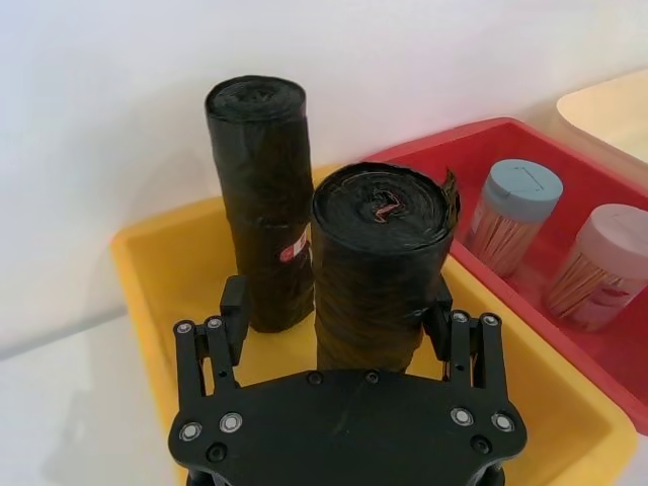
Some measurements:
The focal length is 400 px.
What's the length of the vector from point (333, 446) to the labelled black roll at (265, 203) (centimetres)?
approx 11.5 cm

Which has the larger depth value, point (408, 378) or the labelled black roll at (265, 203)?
The labelled black roll at (265, 203) is more distant.

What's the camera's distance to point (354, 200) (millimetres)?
The depth is 136 mm.

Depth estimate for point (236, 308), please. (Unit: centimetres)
Looks like 16.0 cm.

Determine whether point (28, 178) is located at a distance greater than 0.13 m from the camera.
Yes

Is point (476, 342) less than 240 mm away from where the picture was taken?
Yes

